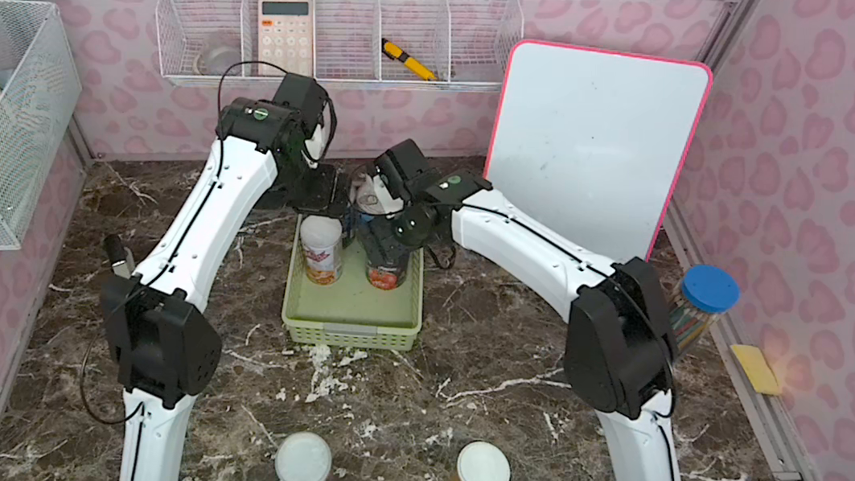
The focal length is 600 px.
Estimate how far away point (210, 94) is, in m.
1.166
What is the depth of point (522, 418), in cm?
88.8
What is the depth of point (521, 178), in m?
0.949
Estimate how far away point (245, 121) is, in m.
0.636
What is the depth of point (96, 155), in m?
1.272
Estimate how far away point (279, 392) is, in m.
0.918
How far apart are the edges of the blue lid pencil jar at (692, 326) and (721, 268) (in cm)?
8.8
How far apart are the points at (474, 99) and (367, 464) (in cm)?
70.1
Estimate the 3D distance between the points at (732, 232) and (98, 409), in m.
1.100
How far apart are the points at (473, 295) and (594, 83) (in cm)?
39.1
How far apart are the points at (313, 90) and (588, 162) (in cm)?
46.0
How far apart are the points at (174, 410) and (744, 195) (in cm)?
99.4
